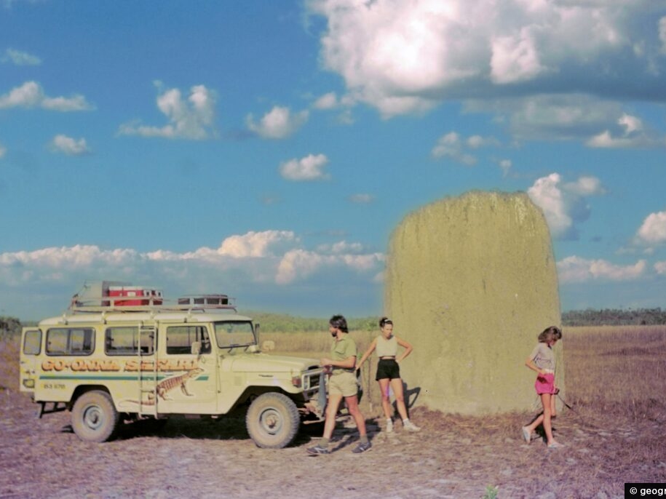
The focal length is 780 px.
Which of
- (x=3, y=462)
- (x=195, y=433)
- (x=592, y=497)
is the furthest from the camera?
(x=195, y=433)

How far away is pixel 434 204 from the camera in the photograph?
1495cm

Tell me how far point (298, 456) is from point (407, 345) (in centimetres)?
271

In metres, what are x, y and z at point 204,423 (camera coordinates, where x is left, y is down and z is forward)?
(2.57, 3.48, 15.65)

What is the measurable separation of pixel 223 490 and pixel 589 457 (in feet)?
17.0

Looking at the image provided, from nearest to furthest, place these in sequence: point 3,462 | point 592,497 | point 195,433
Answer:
point 592,497, point 3,462, point 195,433

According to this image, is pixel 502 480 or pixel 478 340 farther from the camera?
pixel 478 340

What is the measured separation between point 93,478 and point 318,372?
151 inches

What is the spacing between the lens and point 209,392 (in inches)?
499

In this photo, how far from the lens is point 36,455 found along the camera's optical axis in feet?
41.0

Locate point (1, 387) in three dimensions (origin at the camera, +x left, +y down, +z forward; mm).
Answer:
(9648, 4012, 22948)

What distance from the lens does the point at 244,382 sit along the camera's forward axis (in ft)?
40.9

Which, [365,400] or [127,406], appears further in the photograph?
[365,400]

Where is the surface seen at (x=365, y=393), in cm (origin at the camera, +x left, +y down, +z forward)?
(-71, 311, 1691)

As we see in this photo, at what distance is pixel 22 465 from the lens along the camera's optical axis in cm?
1172

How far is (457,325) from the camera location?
14114mm

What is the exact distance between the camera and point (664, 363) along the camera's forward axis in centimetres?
2569

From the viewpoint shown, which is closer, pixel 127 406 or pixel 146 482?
pixel 146 482

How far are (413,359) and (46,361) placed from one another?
21.5 feet

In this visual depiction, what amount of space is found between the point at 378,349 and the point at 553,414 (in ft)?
9.93

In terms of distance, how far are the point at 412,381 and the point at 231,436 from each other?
3.45m

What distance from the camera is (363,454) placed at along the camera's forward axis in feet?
38.8

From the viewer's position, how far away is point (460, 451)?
1185 cm
